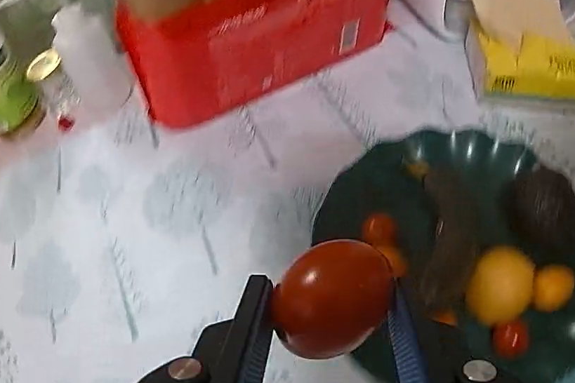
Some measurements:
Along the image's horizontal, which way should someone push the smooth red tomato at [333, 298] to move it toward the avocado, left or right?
right
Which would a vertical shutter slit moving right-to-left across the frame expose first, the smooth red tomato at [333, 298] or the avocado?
the avocado
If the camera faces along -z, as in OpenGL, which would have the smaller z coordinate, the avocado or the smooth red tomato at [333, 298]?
the avocado
